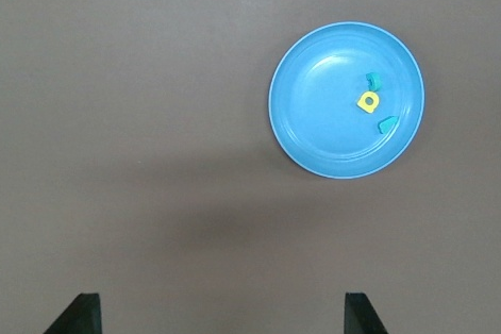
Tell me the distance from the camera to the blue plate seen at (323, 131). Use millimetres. Estimated at 541 millimetres.
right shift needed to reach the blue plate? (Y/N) Y
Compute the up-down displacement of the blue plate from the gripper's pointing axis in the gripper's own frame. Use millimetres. Approximately 48 millimetres up.
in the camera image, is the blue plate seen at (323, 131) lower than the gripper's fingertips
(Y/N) N.
